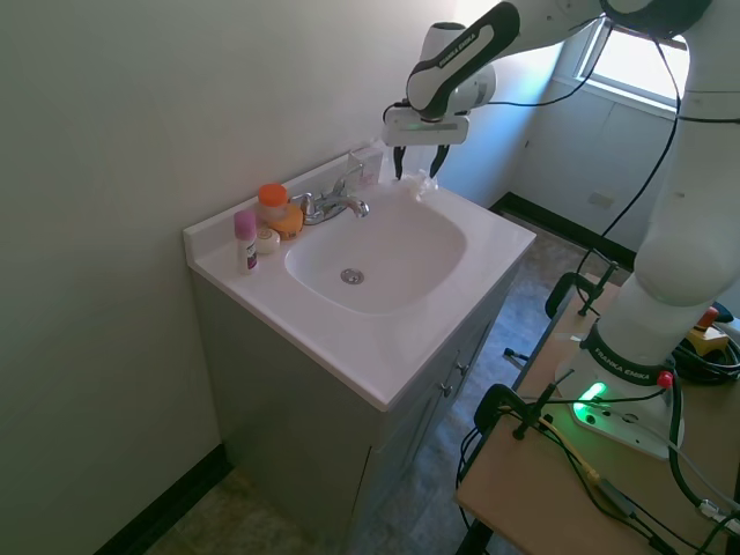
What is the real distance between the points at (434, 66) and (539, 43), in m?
0.175
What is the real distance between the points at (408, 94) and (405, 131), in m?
0.164
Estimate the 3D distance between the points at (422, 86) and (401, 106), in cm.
17.0
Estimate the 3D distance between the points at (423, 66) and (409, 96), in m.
0.057
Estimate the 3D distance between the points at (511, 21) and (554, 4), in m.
0.059
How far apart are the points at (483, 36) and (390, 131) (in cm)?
32.7
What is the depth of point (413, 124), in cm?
100.0
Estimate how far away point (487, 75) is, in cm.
84.7
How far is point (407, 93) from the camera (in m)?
0.846
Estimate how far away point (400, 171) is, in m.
1.092
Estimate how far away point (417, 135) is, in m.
1.022
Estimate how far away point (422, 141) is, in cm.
103.6
